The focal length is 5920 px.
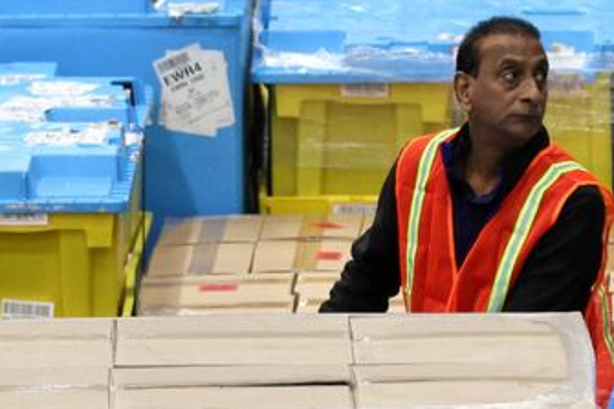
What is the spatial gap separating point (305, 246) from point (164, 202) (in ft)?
2.40

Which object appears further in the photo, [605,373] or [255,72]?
[255,72]

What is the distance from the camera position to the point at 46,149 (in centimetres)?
1676

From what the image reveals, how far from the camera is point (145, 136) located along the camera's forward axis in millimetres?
18167

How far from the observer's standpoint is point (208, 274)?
57.4ft

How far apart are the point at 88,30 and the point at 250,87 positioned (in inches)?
25.4

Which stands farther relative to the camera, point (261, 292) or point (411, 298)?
point (261, 292)

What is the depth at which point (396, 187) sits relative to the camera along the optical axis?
1380cm

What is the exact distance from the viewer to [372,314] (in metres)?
12.7

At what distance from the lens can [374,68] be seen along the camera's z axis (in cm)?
1803

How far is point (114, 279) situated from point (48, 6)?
5.36 feet

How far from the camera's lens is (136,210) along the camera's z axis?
1776 cm

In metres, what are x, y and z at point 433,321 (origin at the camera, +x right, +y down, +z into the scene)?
(0.27, 0.25, 12.48)

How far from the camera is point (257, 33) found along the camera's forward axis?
18475 millimetres

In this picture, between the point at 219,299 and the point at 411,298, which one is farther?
the point at 219,299

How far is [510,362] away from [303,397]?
1.65 ft

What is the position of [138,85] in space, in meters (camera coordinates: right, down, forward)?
(-0.51, -0.36, 17.88)

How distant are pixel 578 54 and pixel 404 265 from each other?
4300 mm

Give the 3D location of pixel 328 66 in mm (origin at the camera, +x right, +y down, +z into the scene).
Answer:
(67, -421, 18124)

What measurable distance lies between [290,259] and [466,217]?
3.97 metres

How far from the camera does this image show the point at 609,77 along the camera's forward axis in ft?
58.9
